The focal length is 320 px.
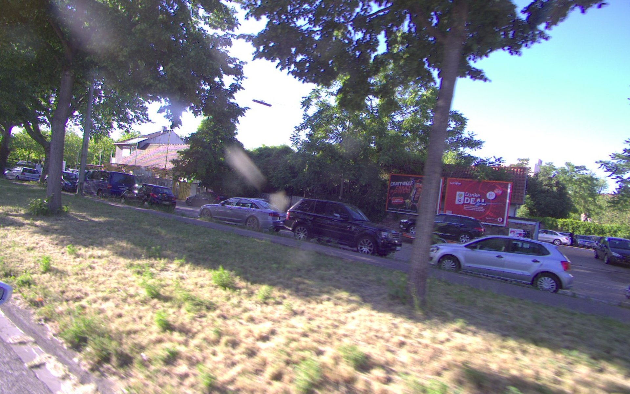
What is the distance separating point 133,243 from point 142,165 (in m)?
41.6

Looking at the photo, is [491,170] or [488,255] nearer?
[488,255]

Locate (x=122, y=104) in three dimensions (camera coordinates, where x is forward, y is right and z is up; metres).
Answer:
(22.69, -13.61, 6.82)

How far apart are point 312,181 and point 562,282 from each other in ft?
56.1

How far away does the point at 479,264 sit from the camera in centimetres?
950

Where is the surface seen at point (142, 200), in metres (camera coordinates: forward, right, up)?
(17.93, -9.63, 0.27)

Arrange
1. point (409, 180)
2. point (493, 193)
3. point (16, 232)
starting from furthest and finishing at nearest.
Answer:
point (409, 180), point (493, 193), point (16, 232)

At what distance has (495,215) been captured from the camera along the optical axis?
2047 centimetres

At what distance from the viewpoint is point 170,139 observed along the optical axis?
171ft

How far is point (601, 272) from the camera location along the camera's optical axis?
677 inches

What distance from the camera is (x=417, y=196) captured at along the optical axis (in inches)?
904

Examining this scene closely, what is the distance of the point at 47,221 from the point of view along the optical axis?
8.71 m

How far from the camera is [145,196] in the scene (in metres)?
18.1

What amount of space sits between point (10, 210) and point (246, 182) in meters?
20.6

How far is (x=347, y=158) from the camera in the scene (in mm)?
20793

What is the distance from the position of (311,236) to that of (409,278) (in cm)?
596

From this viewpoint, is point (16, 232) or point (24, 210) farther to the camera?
point (24, 210)

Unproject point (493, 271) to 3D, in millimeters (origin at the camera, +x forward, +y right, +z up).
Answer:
(9294, 5096, -1806)

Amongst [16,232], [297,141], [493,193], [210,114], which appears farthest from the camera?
[297,141]

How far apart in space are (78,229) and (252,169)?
23122 mm

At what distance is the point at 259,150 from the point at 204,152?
6021 millimetres

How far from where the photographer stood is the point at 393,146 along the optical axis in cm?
2067

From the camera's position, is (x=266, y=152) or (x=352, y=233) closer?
(x=352, y=233)
